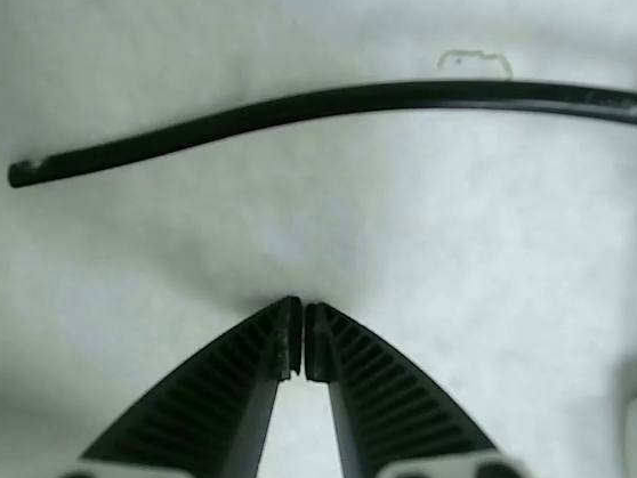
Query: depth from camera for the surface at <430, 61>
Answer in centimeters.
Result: Estimated at 9.5 cm.
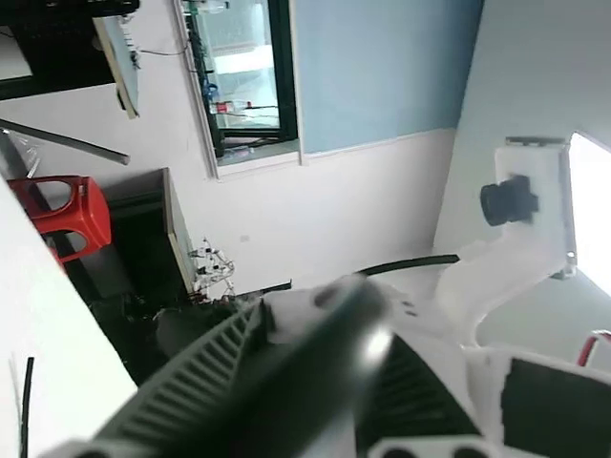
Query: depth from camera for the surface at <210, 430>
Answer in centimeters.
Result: Estimated at 8.3 cm.
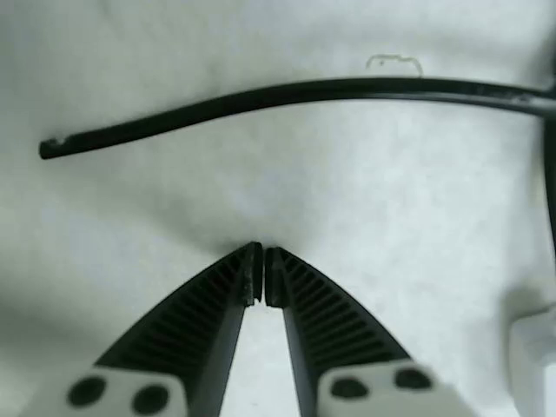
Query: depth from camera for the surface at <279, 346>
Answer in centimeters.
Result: Estimated at 13.9 cm.
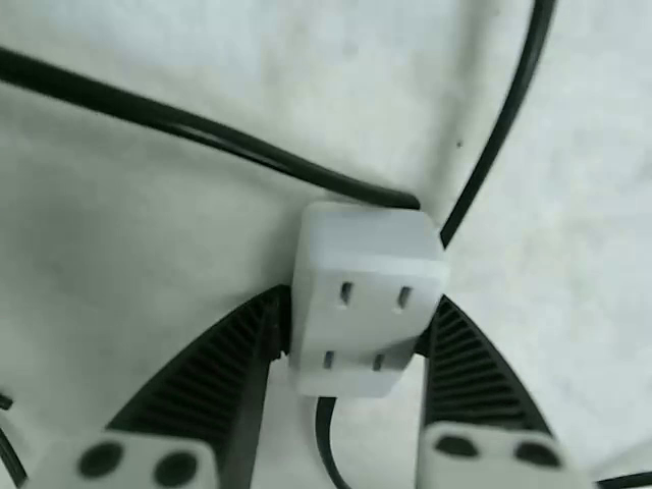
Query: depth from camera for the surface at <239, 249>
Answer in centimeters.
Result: Estimated at 12.5 cm.
